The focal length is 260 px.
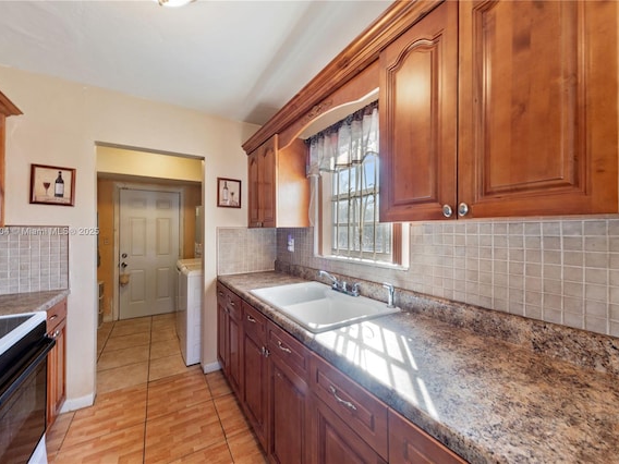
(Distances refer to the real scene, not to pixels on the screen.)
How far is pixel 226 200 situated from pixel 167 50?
1.22 metres

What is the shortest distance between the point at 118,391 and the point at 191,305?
0.82 metres

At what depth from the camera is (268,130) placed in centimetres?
208

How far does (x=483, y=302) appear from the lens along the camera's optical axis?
1.10 metres

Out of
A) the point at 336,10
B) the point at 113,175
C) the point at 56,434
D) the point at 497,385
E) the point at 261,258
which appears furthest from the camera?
the point at 113,175

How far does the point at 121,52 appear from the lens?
5.20 ft

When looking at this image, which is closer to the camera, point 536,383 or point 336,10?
point 536,383

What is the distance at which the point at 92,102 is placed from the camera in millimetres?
1974

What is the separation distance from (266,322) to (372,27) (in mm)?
1467

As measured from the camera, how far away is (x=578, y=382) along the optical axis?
0.74m

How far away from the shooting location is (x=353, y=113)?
161cm

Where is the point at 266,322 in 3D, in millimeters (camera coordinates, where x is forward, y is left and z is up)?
(1422, 235, -496)

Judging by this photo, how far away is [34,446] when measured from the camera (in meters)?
1.17

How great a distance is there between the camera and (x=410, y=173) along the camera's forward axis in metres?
0.99

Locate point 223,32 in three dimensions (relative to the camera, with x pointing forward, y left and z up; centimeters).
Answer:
(143, 47, 109)

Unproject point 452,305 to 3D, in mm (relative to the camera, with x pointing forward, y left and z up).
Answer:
(1179, -644, -331)

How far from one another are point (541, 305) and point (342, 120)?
1.40 m

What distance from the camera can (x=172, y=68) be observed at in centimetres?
174

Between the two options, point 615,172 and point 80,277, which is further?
point 80,277

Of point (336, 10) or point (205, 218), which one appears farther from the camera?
point (205, 218)

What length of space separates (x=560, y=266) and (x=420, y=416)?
0.74m

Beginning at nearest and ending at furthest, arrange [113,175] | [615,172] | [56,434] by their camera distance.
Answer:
1. [615,172]
2. [56,434]
3. [113,175]

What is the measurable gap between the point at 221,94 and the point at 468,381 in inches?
90.9
